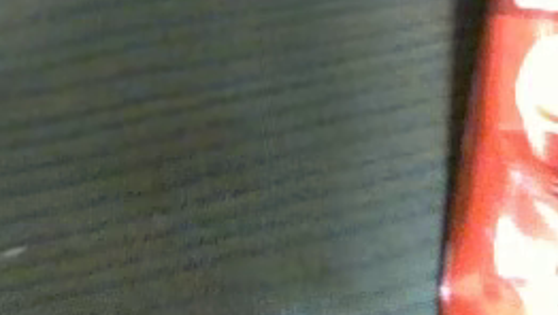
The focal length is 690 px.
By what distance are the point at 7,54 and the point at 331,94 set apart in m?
0.055

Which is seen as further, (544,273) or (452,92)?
(452,92)

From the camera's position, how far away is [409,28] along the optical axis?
12.4cm

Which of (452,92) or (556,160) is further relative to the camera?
(452,92)

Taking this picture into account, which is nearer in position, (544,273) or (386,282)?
(544,273)

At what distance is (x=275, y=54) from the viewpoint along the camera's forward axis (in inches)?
4.72

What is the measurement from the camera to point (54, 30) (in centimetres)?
11.4

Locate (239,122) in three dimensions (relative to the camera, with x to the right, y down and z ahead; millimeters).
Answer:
(-7, -6, 119)

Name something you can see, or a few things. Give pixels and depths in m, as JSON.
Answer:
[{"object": "slim red Nescafe sachet", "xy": [548, 152], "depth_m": 0.104}]

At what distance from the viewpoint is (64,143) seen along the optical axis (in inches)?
4.48

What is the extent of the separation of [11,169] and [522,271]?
0.082 m

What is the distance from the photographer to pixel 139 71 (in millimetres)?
116

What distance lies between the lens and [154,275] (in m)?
0.116

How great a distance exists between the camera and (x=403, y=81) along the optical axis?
0.406 feet

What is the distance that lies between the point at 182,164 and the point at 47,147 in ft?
0.073

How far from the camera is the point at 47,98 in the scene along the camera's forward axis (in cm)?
11.3

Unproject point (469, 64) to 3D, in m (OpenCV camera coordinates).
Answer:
(0.035, -0.017, 0.126)
